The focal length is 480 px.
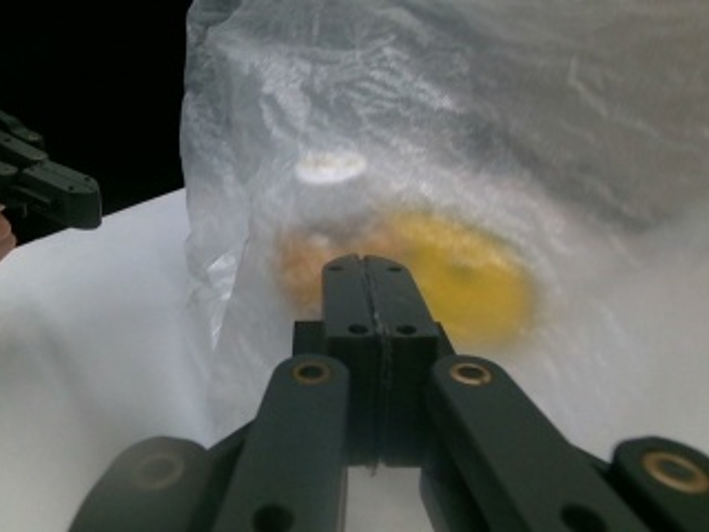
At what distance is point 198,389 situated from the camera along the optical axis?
0.312 meters

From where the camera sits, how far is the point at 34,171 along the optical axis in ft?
0.764

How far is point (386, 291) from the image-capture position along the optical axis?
0.097 metres

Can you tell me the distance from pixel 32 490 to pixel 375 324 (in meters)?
0.281

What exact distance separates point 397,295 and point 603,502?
0.171 feet

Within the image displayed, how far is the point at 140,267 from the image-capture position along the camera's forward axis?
0.430m

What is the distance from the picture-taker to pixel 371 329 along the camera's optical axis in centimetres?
8.3

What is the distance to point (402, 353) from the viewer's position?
0.079m

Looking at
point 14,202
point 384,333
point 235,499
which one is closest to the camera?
point 235,499

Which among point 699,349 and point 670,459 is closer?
point 670,459

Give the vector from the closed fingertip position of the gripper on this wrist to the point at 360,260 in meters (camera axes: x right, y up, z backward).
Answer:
(0.001, 0.008, -0.015)

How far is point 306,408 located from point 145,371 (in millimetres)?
306

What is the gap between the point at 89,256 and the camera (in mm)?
452

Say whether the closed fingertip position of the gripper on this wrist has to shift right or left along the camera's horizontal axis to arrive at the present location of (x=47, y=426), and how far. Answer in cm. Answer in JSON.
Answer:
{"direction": "left", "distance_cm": 19.7}

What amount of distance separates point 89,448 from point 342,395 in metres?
0.282

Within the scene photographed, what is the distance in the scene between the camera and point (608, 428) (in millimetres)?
274

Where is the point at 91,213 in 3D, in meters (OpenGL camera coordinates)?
(-0.137, 0.027, -0.241)

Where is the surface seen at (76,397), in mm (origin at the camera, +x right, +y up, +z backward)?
(-188, -89, -311)

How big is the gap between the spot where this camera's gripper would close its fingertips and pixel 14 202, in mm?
217

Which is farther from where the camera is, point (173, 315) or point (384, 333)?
point (173, 315)

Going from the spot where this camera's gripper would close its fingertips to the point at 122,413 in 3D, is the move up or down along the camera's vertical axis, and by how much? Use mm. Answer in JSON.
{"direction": "down", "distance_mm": 88}

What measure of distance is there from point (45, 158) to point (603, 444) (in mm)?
336

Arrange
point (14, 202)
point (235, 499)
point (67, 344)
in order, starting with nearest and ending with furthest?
point (235, 499)
point (14, 202)
point (67, 344)

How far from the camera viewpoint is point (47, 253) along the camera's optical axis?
1.508 feet

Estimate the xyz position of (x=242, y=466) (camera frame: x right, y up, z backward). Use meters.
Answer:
(-0.012, -0.022, -0.051)

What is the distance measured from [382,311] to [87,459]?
10.56 inches
